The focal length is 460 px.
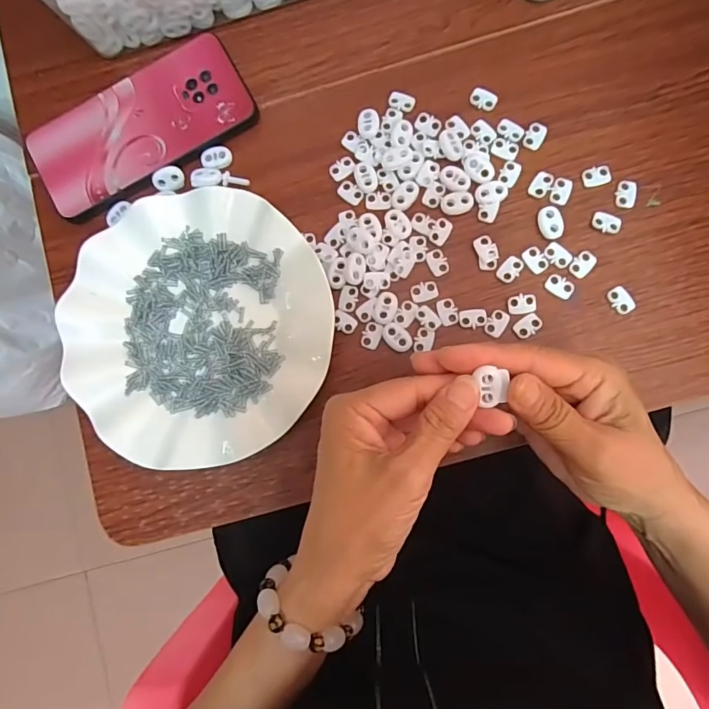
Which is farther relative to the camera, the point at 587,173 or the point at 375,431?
the point at 587,173

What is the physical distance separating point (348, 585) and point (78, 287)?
10.55 inches

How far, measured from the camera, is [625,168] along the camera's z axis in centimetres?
32.9

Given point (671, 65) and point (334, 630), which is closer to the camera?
point (334, 630)

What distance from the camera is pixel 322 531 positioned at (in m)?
0.217

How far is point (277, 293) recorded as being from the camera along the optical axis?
0.326 m

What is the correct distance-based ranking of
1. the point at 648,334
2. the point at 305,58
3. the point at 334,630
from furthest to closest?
the point at 305,58 → the point at 648,334 → the point at 334,630

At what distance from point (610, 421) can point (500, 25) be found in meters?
0.295

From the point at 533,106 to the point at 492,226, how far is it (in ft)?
0.310

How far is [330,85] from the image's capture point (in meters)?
0.347

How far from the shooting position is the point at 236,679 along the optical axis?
234 millimetres

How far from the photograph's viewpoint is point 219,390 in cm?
32.4

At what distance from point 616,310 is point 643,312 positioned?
0.021m

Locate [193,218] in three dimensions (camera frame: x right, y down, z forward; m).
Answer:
(-0.114, -0.096, 0.327)

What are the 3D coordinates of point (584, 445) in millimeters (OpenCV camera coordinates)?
(113, 45, 227)

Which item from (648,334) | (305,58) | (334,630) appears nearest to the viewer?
(334,630)

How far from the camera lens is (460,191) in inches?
12.91

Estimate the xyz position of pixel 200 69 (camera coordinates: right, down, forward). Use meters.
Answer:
(-0.113, -0.211, 0.343)

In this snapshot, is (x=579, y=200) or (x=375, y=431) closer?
(x=375, y=431)

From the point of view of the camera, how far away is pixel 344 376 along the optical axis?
32.4 centimetres

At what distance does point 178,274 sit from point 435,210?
0.190 metres

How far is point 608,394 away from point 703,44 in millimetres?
283

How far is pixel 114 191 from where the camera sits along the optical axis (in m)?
0.339
